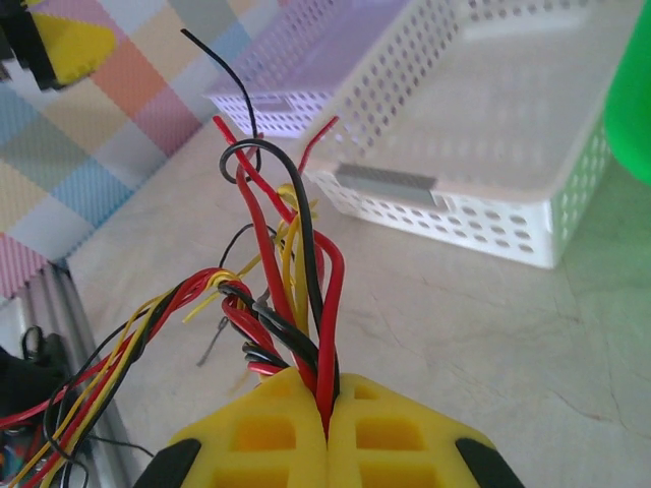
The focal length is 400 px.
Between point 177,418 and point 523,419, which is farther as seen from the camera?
point 177,418

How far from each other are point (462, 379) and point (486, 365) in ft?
0.06

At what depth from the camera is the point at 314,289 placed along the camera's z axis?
0.10 m

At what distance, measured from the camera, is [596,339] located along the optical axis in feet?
0.72

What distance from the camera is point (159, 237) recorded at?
1.730ft

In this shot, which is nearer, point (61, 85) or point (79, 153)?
point (61, 85)

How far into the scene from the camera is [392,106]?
399mm

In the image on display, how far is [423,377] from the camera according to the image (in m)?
0.25

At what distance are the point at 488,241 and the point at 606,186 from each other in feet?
0.30

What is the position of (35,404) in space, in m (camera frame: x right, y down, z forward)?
(-0.281, 0.156, 0.389)

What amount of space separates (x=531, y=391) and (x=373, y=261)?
14.8 centimetres

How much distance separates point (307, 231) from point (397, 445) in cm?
5.5

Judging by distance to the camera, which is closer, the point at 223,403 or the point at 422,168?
the point at 223,403

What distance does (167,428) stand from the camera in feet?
1.07

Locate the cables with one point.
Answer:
[275,305]

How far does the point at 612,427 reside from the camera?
19.5 cm

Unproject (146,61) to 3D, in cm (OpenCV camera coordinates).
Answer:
(-28.3, -30.0, 64.6)

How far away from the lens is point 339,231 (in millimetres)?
369
